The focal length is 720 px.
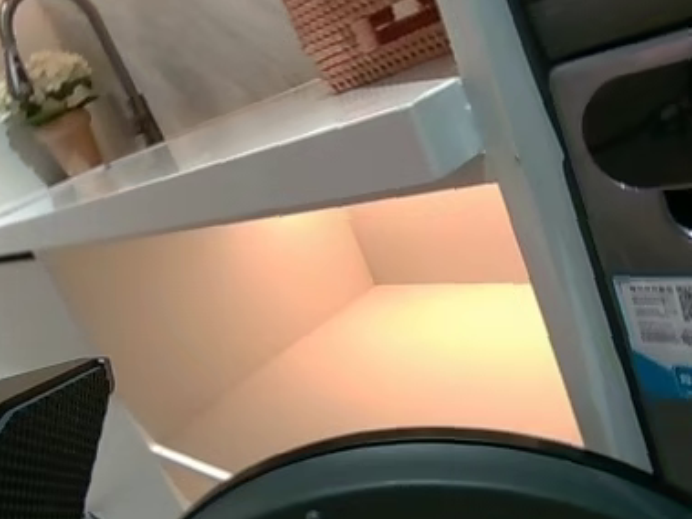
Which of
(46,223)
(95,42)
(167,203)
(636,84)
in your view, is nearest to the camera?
(636,84)

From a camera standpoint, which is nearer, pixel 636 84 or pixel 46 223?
pixel 636 84

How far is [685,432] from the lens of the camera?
0.37m

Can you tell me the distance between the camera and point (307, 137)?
0.38 m

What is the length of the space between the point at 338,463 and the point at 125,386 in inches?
24.24

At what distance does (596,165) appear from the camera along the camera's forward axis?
1.107 feet

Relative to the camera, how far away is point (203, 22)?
46.58 inches

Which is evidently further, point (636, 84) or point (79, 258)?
point (79, 258)

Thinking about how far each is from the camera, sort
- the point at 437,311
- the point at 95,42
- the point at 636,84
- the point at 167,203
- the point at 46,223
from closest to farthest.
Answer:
the point at 636,84 → the point at 167,203 → the point at 46,223 → the point at 437,311 → the point at 95,42

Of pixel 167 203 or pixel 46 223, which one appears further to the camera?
pixel 46 223

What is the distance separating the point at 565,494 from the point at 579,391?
0.06 m

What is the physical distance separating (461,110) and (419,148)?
0.03m

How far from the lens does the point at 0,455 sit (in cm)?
7.6

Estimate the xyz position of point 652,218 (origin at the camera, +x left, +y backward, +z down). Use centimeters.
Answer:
(-14.0, -33.0, -1.9)

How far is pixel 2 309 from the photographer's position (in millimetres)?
1109

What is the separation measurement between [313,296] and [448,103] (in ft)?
2.62

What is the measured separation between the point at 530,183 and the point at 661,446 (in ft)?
0.56

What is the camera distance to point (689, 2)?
27.9 centimetres

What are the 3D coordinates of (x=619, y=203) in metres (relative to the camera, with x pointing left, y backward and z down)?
(-0.129, -0.339, -0.026)

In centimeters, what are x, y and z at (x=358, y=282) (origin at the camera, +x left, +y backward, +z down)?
(-2.1, -118.7, 3.9)

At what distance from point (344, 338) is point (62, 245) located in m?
0.46

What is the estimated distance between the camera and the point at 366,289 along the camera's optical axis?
119.5 centimetres

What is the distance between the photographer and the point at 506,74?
33.3cm
